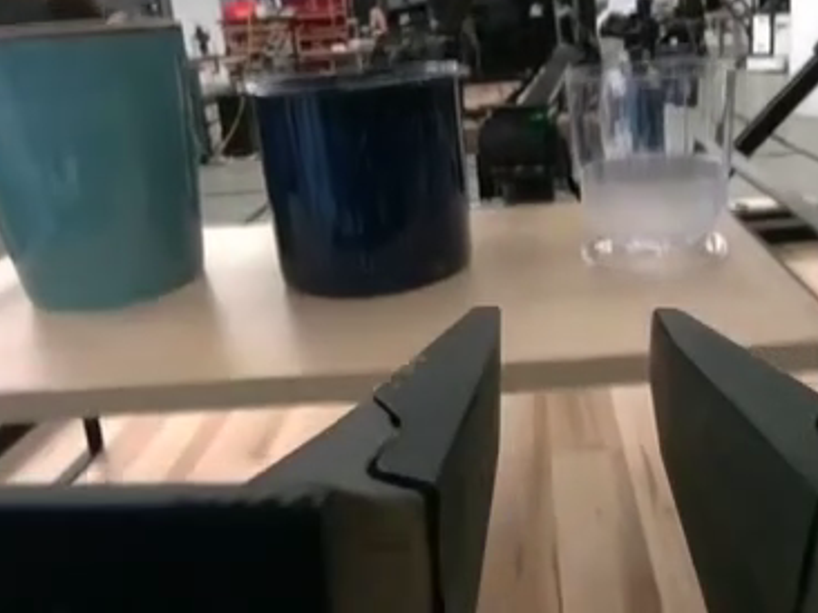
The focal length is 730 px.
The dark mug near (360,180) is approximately 8.2 centimeters in width.
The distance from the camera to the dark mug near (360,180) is 28.2 centimeters.
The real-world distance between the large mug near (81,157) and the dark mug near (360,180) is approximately 11.0 centimeters.
